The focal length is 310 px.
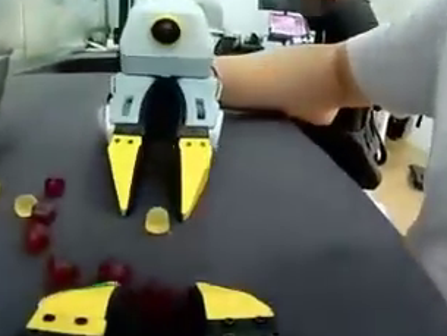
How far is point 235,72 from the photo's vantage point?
1.214ft

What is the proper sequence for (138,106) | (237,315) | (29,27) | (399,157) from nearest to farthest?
(237,315)
(138,106)
(29,27)
(399,157)

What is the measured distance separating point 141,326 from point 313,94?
1.151ft

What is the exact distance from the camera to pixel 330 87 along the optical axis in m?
0.376

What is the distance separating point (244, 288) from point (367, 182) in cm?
103.6

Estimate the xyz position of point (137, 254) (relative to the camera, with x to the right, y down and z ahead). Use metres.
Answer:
(-0.044, 0.046, 0.155)

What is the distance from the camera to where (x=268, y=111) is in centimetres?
46.2

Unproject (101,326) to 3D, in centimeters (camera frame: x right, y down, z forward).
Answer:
(-3.2, 4.6, 7.6)

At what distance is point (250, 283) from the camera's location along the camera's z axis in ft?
0.485

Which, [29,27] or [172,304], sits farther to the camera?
[29,27]

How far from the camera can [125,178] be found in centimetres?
18.8

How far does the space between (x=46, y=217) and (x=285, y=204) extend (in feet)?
0.529

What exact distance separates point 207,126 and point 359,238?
0.443 feet

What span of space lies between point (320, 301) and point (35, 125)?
352mm

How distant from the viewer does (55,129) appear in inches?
12.32

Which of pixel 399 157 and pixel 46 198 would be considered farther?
pixel 399 157

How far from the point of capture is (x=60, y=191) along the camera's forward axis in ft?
0.626

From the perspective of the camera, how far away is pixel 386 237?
196mm

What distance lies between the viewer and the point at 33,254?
0.137 m

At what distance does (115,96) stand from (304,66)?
25.0cm

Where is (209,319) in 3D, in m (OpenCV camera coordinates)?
(-0.002, 0.047, 0.089)

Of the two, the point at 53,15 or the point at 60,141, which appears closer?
the point at 60,141

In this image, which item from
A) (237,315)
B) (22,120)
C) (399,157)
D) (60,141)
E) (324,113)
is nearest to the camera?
(237,315)
